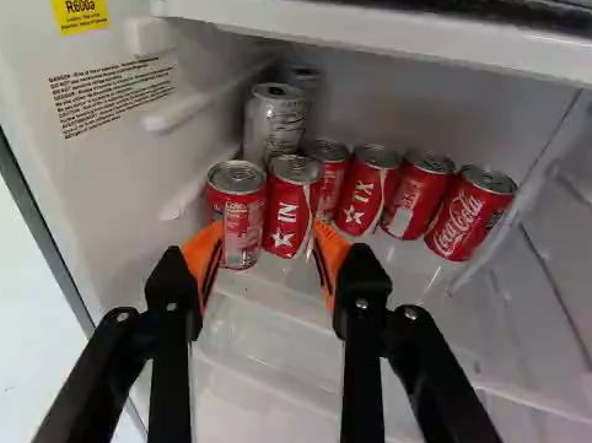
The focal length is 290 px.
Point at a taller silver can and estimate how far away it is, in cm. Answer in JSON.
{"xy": [276, 108], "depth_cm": 29.2}
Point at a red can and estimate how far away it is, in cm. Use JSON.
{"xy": [482, 194], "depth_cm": 29.0}
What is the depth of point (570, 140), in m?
0.34
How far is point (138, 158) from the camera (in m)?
0.20
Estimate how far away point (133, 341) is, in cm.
11.4
